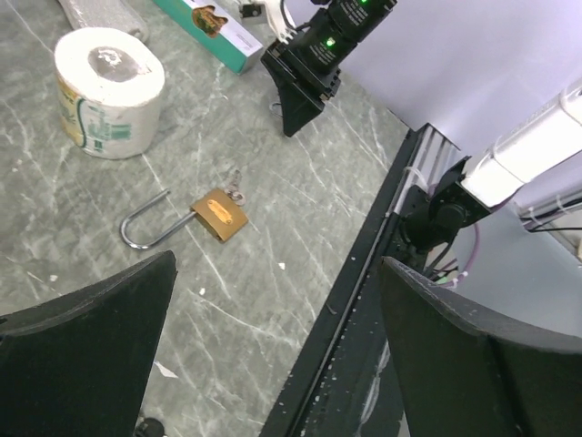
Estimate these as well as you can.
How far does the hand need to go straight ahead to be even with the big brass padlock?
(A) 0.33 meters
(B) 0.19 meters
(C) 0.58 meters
B
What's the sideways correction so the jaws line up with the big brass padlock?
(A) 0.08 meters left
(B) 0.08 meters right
A
